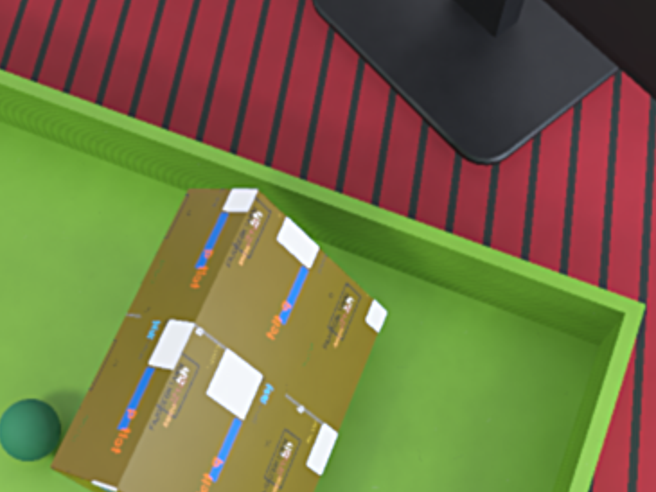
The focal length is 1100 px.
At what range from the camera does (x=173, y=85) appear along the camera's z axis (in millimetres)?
883

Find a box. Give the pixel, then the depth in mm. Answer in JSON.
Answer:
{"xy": [225, 383], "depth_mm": 653}

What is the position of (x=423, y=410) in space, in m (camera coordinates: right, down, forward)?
(0.067, 0.116, 0.780)

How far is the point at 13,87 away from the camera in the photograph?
794mm

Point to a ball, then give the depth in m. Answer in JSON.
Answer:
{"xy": [29, 430], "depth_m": 0.727}

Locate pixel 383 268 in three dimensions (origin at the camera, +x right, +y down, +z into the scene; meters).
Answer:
(0.041, 0.017, 0.821)

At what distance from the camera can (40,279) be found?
813 millimetres

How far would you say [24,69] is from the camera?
0.887m

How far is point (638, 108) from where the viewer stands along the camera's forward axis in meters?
0.881

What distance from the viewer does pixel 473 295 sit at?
0.807 meters

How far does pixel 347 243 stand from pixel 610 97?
0.249 metres

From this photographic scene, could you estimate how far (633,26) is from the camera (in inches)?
28.52

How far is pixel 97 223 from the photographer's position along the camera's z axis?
0.831m
